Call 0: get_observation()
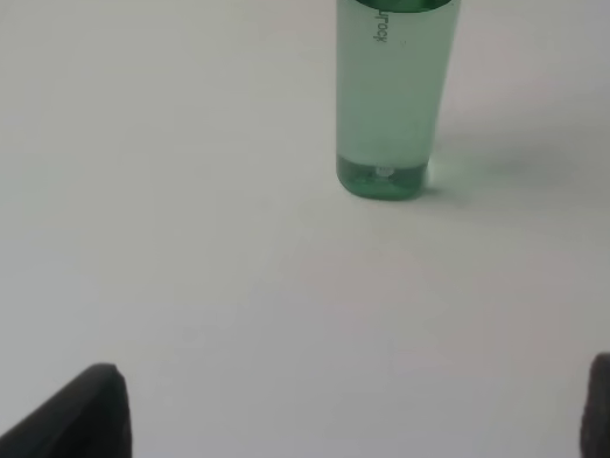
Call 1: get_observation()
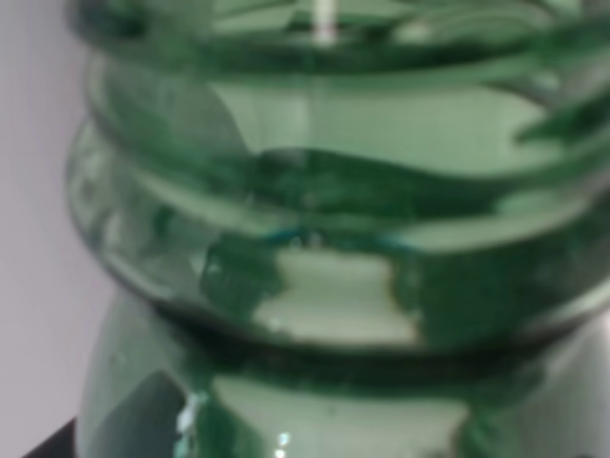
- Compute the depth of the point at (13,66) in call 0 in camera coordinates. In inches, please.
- about 21.8 inches
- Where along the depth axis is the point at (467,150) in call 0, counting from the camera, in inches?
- about 19.3 inches
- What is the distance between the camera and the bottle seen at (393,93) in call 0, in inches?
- about 15.0 inches
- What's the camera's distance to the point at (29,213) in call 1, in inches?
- about 11.9 inches
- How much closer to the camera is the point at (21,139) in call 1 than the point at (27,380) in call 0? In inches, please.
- 3.7 inches
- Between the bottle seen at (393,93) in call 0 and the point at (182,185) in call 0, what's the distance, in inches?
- about 6.5 inches
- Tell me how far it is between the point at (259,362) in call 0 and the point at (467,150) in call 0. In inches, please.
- about 8.3 inches
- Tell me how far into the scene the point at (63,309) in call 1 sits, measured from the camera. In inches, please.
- about 12.4 inches
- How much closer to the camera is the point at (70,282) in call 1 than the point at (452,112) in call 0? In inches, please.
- 7.9 inches
